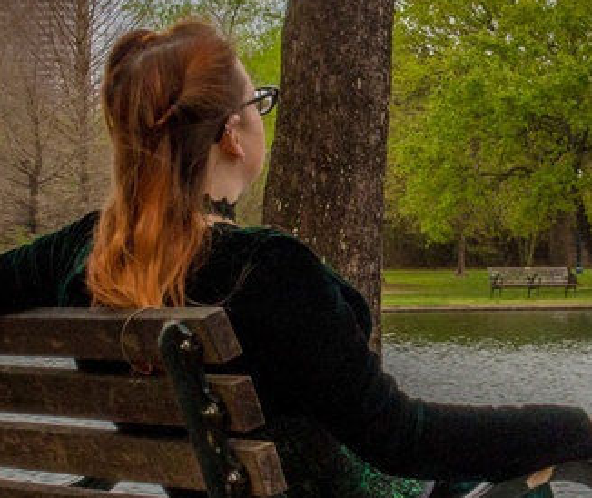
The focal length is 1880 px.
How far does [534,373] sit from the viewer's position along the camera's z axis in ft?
77.4

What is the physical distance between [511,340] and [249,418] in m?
29.5

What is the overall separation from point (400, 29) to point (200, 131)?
199 ft

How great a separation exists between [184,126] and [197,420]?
0.61 metres

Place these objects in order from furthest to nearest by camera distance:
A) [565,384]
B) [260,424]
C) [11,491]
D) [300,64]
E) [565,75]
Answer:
[565,75] > [565,384] > [300,64] > [11,491] > [260,424]

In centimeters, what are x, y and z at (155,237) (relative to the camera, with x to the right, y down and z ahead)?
(-22, -2, 290)

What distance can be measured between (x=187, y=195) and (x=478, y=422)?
58 cm

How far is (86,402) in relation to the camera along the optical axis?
9.15ft

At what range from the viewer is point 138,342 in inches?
103

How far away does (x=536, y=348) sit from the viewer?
96.5 feet

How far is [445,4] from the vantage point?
62.1 meters

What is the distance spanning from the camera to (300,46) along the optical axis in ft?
22.5

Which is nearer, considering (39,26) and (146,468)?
(146,468)

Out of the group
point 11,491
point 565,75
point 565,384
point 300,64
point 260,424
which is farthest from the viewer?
point 565,75

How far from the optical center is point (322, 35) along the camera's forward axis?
6.81 meters

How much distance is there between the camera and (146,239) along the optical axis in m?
2.91

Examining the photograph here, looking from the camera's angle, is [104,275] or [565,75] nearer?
[104,275]

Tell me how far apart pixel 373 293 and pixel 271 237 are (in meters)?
4.24

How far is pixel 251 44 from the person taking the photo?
49602 mm

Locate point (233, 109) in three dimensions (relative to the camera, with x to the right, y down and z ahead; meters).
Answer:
(-0.10, -0.22, 3.01)

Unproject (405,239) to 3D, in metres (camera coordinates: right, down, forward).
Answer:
(4.32, -0.39, 74.26)

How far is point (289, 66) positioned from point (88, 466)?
416cm

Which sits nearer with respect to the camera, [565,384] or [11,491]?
[11,491]
